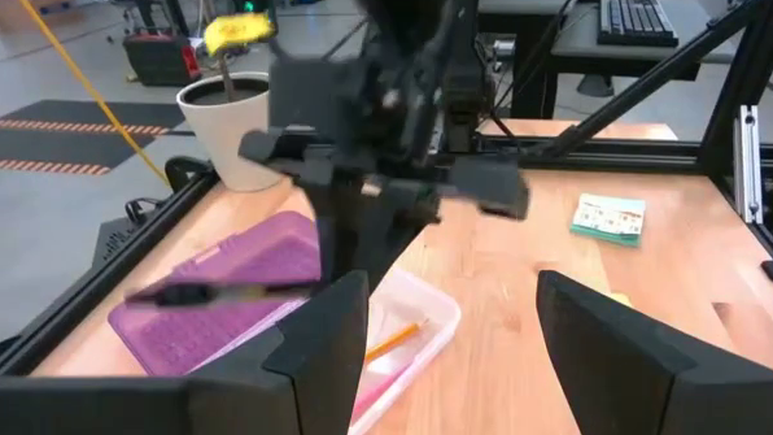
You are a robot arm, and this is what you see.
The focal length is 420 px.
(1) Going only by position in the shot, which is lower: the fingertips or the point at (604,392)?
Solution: The point at (604,392)
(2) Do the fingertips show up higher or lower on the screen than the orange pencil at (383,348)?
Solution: Higher
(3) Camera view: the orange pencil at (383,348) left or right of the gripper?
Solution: Left
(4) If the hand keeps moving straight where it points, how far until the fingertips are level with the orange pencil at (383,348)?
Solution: 22.2 cm
